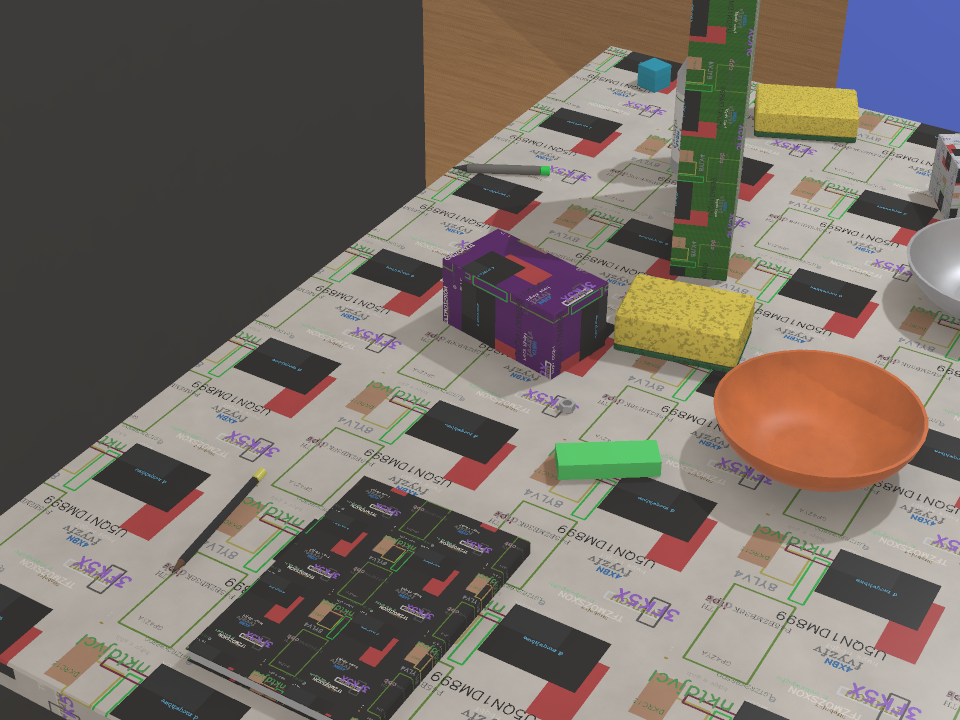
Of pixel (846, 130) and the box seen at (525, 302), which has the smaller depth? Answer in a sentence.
When pixel (846, 130) and the box seen at (525, 302) are compared by distance to the camera, the closer is the box seen at (525, 302).
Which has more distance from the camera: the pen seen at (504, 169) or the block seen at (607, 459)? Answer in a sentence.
Comparing how far the block seen at (607, 459) and the pen seen at (504, 169) are from the camera, the farther is the pen.
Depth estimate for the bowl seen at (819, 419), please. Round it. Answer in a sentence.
Measured from the camera, the bowl seen at (819, 419) is 140cm away.
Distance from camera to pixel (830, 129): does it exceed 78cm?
yes
